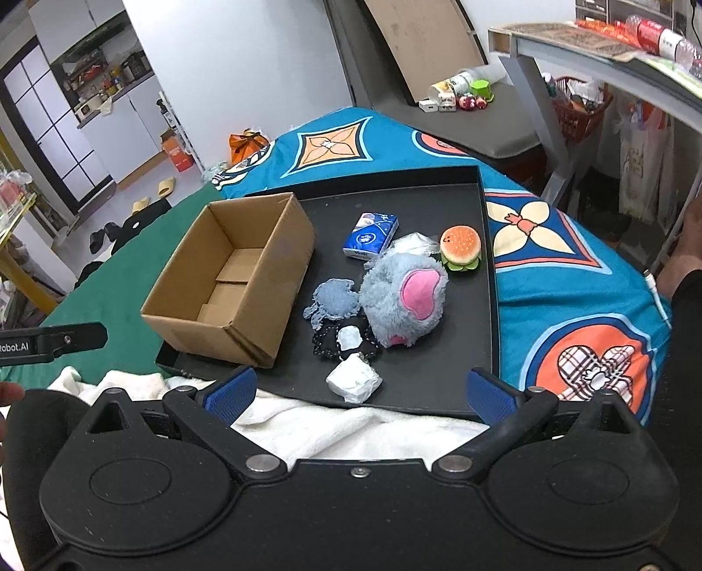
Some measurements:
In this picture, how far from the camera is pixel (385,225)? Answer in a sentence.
Pixel (385,225) lies at roughly 0.412 m from the camera.

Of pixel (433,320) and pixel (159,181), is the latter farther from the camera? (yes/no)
Yes.

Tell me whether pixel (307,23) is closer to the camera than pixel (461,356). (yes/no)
No.

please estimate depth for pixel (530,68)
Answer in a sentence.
Pixel (530,68) lies at roughly 0.349 m from the camera.

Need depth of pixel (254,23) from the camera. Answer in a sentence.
Pixel (254,23) lies at roughly 1.092 m from the camera.

